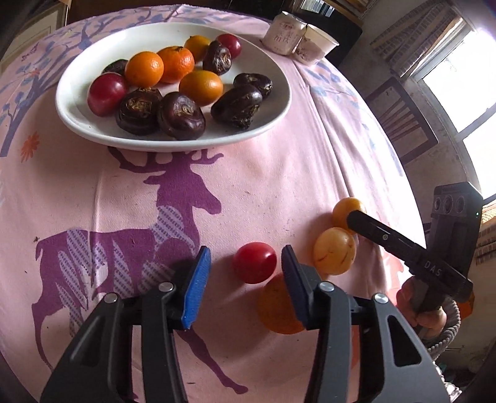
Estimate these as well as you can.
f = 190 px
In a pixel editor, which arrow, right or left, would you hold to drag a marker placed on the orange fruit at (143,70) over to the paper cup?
Right.

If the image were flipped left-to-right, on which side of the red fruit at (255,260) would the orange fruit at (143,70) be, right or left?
Right.

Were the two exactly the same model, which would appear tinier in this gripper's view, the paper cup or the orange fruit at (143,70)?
The paper cup.

